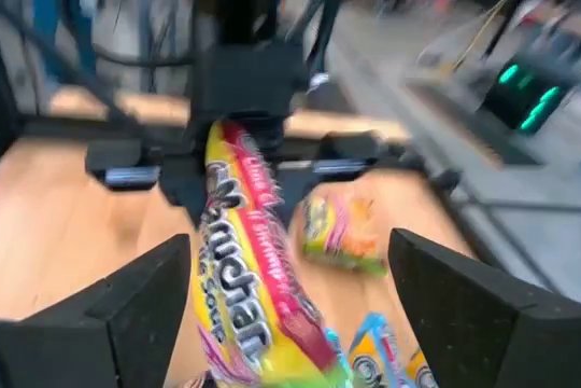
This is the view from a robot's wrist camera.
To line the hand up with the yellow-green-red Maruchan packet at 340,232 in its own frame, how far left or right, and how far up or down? Right 109 mm, down 157 mm.
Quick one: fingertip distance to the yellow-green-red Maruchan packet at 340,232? Roughly 371 mm.
